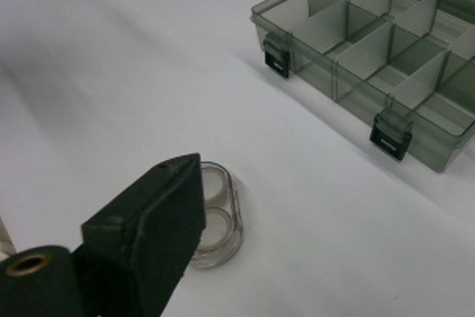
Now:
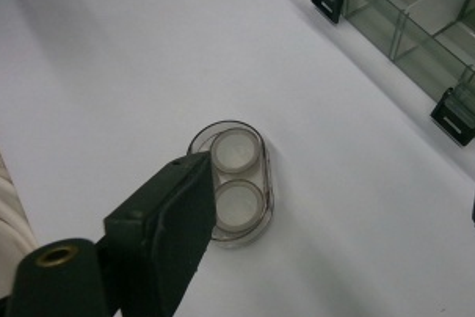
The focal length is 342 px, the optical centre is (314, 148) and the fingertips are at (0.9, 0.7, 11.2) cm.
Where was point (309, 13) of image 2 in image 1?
[265, 73]
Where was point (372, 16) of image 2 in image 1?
[315, 69]
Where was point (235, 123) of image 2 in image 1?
[206, 163]
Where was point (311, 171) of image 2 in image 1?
[273, 197]
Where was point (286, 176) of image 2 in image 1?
[251, 202]
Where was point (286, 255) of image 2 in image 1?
[255, 269]
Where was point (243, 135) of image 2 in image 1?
[213, 173]
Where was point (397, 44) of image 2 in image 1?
[335, 87]
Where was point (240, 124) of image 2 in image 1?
[210, 164]
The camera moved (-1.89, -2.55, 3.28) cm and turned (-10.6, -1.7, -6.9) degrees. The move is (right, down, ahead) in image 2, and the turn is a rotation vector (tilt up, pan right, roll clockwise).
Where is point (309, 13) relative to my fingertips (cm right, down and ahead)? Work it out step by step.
Same point in image 1: (265, 73)
Lens distortion: small
Corrected for the turn = (265, 73) rotated by (10.6, 1.7, 6.9) degrees = (286, -2)
Parallax in x = 286 - 309 = -23 px
Pixels from centre = 286 - 314 = -28 px
Depth = (focal length * move right - pixels from centre * move ahead) / parallax = (342 * (-1.89) - (-28) * 3.28) / (-23) = (-646.38 - (-91.84)) / (-23) = -554.54 / (-23) = 24.1 cm
Right of the camera = (x - centre x) * depth / focal length = (309 - 314) * 24.1 / 342 = -0.4 cm
Down from the camera = (y - centre y) * depth / focal length = (13 - 148) * 24.1 / 342 = -9.5 cm
Offset = (right, down, depth) - fingertips = (-0.4, -9.5, 24.1) - (0.9, 0.7, 11.2) = (-1.3, -10.2, 12.9) cm
Would closing now pinch that exact spot? no
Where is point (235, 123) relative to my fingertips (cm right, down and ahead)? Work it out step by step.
Same point in image 1: (206, 163)
Lens distortion: small
Corrected for the turn = (206, 163) rotated by (10.6, 1.7, 6.9) degrees = (219, 87)
Parallax in y = 87 - 123 = -36 px
Pixels from centre = 87 - 148 = -61 px
Depth = (focal length * move down - pixels from centre * move ahead) / parallax = (342 * (-2.55) - (-61) * 3.28) / (-36) = (-872.1 - (-200.08)) / (-36) = -672.02 / (-36) = 18.7 cm
Right of the camera = (x - centre x) * depth / focal length = (235 - 314) * 18.7 / 342 = -4.3 cm
Down from the camera = (y - centre y) * depth / focal length = (123 - 148) * 18.7 / 342 = -1.4 cm
Offset = (right, down, depth) - fingertips = (-4.3, -1.4, 18.7) - (0.9, 0.7, 11.2) = (-5.2, -2.1, 7.5) cm
Would closing now pinch that exact spot? no
